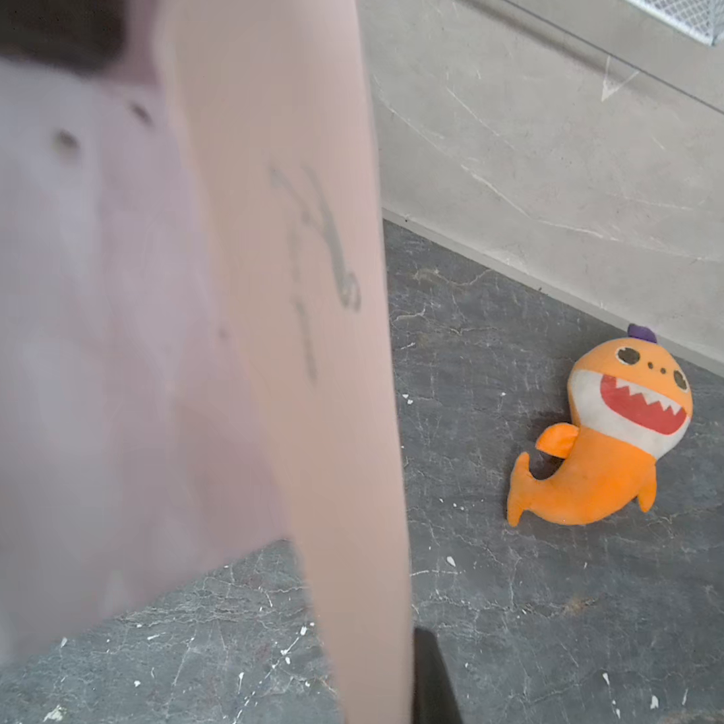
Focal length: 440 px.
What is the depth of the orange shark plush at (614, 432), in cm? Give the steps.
True size: about 19.5 cm
Edges: (559, 524), (665, 350)
Size in pixels = sqrt((665 - 559)^2 + (524 - 350)^2) = 204 px
Distance from the camera = focal length * true size / size in pixels = 440 * 19.5 / 204 = 42.1 cm
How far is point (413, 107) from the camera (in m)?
0.469
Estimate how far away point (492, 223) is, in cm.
55.4
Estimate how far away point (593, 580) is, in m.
0.421
